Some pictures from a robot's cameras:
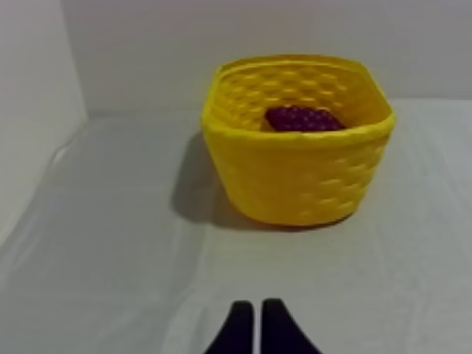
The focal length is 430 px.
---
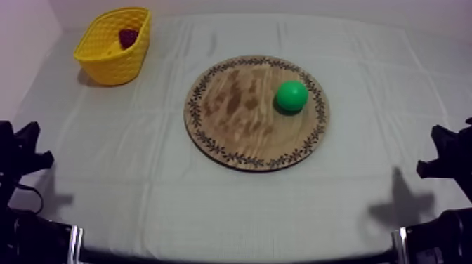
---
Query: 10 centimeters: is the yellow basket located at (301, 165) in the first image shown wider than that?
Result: yes
